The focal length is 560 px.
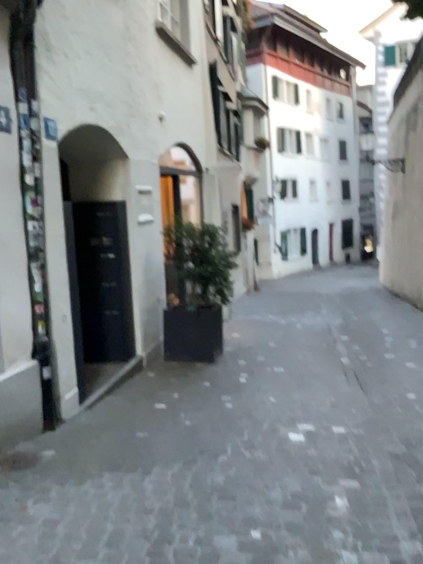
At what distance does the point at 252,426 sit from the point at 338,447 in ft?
2.21

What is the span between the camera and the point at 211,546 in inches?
99.9

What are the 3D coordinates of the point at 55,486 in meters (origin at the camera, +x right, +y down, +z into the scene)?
(-0.87, 1.14, 3.12)

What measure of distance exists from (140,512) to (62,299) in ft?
6.39

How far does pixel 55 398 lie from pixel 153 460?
1.06 meters

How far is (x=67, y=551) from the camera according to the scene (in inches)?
97.7

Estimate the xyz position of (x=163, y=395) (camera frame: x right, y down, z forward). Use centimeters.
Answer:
(-42, 101, 499)

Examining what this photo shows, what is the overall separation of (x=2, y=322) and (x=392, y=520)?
2.54m

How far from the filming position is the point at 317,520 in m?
2.79

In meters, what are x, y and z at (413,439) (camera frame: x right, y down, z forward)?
(1.39, 1.08, 3.90)

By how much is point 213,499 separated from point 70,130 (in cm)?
299

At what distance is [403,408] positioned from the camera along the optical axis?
4.59 meters

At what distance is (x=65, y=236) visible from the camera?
437cm

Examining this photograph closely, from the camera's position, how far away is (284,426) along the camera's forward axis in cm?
419

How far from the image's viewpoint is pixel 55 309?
13.8ft

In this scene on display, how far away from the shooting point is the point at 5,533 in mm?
2629

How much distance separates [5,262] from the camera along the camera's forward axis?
3.59 meters
